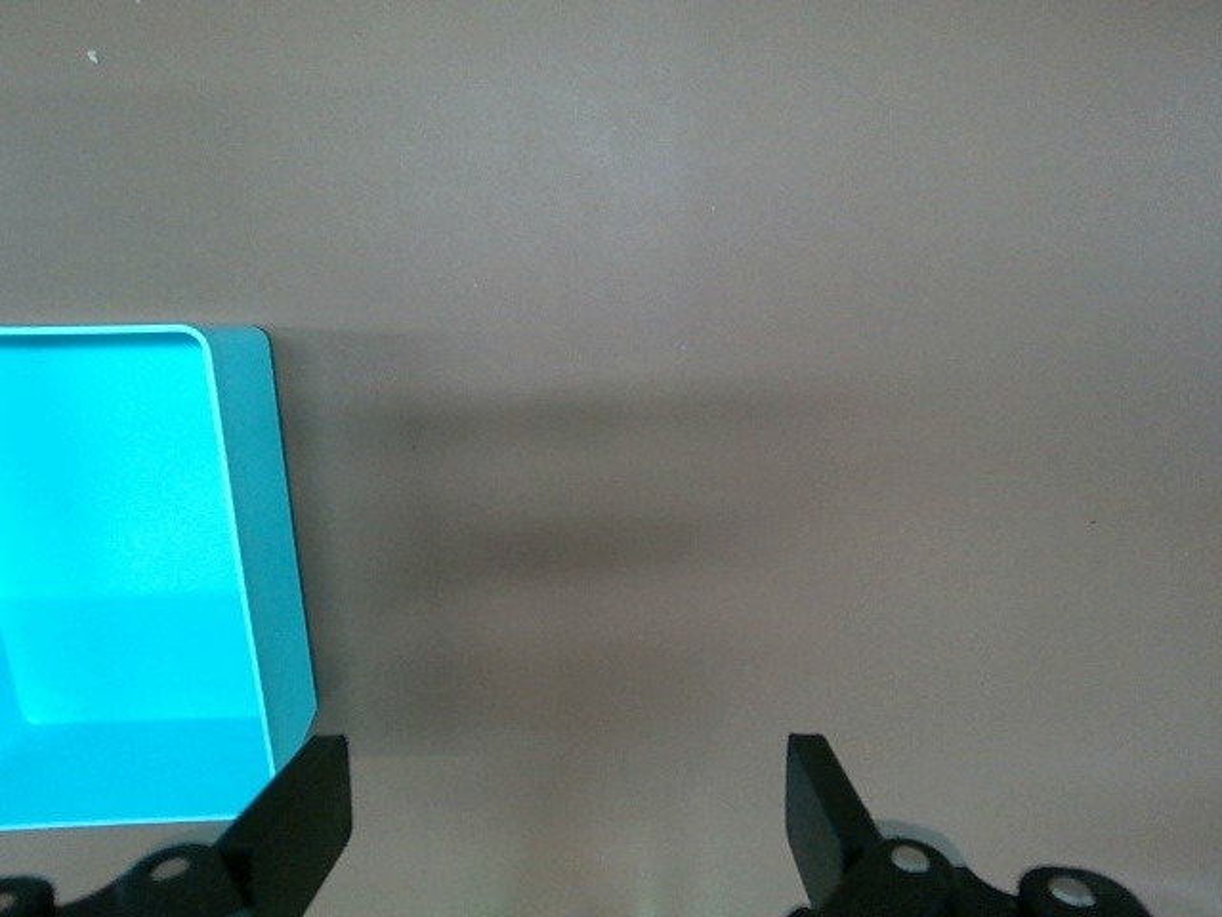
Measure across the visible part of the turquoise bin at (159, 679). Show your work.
True span ≈ 32.7 cm
Edges: (158, 325), (158, 820)
Span in pixels = 820 - 325 = 495 px
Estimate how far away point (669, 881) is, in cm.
63.8
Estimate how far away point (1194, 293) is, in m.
0.510
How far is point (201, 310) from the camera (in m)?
0.485
